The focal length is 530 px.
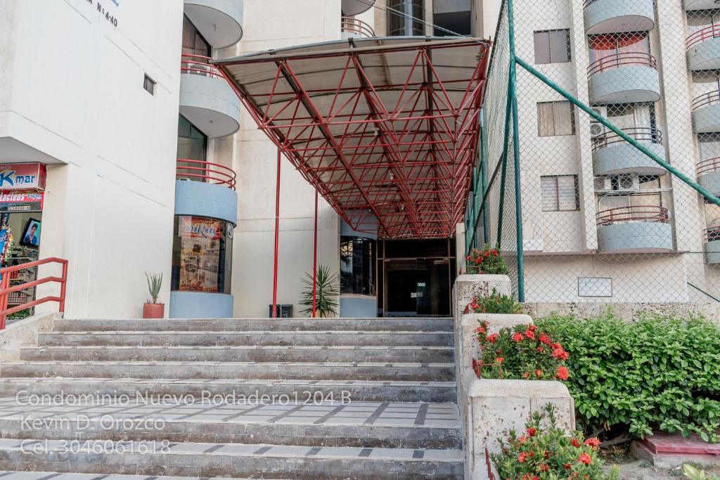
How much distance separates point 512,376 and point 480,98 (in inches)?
299

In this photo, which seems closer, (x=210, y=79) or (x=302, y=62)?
(x=302, y=62)

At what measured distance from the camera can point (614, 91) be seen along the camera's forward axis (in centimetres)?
1988

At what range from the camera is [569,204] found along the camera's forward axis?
19.6 meters

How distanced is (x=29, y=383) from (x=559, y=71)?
2026 centimetres

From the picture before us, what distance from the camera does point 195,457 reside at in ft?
15.2

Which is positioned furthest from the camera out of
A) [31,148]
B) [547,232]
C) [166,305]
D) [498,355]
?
[547,232]

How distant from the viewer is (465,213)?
695 inches

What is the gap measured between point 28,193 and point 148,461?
301 inches

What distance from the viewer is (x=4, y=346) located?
7.54m

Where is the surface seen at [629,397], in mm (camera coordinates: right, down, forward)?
(2154, 1258, 4270)

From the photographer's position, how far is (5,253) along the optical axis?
408 inches

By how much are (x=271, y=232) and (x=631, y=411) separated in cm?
1403

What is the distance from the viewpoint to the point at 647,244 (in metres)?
18.5

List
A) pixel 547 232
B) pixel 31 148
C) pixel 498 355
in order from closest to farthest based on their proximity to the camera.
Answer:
pixel 498 355 → pixel 31 148 → pixel 547 232

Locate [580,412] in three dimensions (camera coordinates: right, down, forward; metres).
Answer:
(1.77, 1.39, 4.30)

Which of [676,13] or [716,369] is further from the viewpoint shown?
[676,13]

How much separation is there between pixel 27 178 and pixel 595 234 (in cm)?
1713

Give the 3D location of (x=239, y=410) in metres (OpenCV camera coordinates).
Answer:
(-1.28, 1.81, 5.68)

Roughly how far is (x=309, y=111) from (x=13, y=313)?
7134mm

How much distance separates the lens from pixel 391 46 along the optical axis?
8.78 meters

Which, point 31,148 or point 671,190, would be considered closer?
point 31,148

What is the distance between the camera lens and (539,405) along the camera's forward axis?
345 cm
